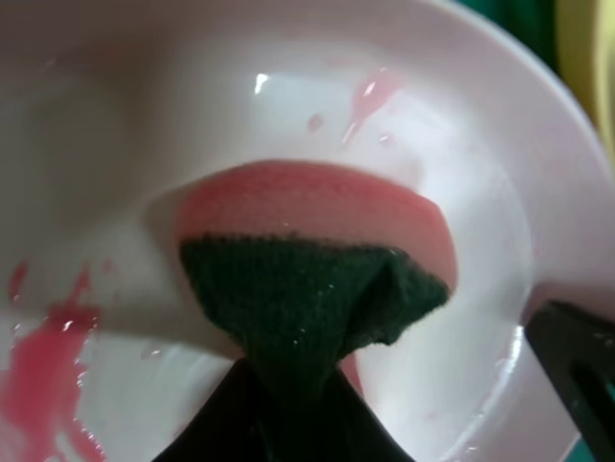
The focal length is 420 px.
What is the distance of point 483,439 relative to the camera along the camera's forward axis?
14.0 centimetres

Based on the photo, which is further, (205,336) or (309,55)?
(205,336)

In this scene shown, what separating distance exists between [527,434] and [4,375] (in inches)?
5.76

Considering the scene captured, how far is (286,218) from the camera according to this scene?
0.081m

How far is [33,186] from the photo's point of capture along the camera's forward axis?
75 mm

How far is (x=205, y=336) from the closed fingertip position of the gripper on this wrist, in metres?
0.021

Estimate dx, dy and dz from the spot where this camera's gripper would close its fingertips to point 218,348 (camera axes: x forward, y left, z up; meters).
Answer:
(0.007, 0.016, 0.005)

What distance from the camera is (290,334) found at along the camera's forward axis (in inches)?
3.07

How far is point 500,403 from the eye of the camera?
0.446 feet

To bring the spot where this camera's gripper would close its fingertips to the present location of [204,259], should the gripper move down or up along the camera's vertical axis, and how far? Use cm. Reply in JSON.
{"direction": "up", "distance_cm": 2.8}

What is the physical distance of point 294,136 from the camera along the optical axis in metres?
0.086

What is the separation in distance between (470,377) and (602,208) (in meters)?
0.065

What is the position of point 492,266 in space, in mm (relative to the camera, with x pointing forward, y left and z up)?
(114, -49, -9)

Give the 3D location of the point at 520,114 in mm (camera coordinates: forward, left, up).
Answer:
(85, -42, 23)

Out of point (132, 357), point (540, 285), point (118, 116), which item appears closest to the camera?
point (118, 116)

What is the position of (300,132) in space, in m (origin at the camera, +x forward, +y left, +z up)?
(0.086, 0.002, 0.020)

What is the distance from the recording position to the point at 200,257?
8.2 centimetres

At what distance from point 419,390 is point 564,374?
39mm

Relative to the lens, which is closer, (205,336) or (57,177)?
(57,177)

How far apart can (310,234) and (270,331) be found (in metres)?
0.020

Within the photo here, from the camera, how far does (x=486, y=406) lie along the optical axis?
0.451 ft

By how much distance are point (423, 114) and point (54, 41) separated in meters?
0.071

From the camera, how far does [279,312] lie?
0.078m

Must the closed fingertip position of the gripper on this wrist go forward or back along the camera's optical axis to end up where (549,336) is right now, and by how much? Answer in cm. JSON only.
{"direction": "forward", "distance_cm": 2.1}

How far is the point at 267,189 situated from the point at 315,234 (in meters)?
0.014

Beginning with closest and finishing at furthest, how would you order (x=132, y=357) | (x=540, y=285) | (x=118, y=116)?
(x=118, y=116) → (x=132, y=357) → (x=540, y=285)
